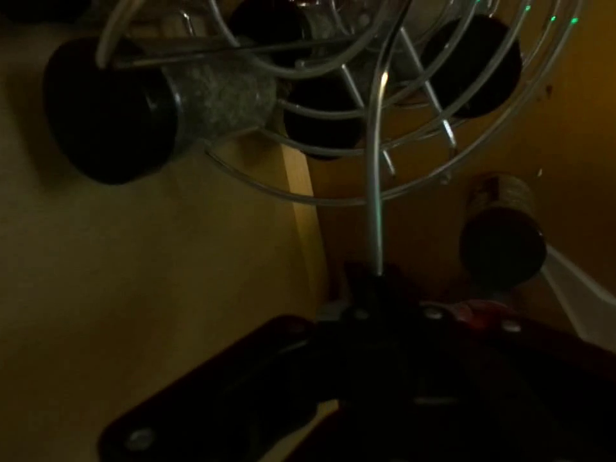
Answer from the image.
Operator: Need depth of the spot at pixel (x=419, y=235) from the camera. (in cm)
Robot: 37.4 cm
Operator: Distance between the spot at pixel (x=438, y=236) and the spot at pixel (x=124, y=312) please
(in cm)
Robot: 24.9 cm
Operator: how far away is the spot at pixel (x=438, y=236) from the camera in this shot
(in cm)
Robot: 37.0 cm
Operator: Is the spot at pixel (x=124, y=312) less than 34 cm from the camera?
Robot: Yes
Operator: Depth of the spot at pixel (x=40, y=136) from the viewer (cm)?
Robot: 16.8 cm
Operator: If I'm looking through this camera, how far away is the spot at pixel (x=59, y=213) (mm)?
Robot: 174 mm
